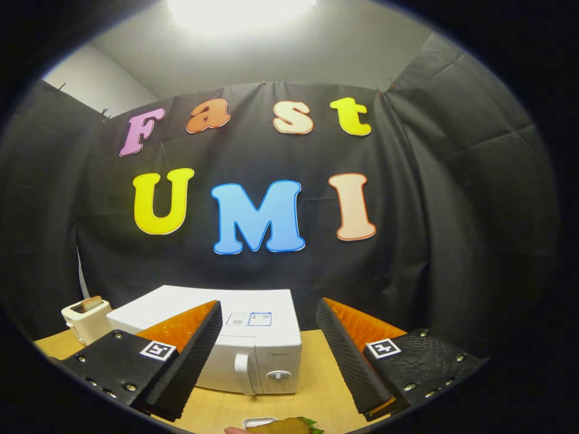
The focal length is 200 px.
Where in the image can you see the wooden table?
[324,383]

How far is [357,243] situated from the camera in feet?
2.359

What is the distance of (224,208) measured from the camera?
2.363 ft

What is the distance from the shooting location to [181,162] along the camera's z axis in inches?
29.44

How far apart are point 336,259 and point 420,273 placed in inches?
14.48

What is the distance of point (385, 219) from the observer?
2.389 ft

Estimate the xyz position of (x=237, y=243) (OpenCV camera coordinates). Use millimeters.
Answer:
(-189, 113, 704)

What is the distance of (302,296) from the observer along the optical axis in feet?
2.239

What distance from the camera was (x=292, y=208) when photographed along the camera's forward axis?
0.732 meters

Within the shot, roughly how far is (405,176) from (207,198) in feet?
2.684

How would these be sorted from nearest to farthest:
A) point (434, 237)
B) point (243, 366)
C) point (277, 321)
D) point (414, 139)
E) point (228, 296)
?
point (243, 366) → point (277, 321) → point (228, 296) → point (434, 237) → point (414, 139)

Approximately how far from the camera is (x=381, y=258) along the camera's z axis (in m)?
0.707

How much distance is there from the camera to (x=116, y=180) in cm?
70.5

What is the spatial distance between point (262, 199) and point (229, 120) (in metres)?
0.481

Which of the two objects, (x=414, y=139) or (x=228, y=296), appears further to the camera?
(x=414, y=139)

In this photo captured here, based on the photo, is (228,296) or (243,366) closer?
(243,366)

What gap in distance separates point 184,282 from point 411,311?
95.7cm

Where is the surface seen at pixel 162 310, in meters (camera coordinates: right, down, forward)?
(-0.279, 0.238, 0.327)
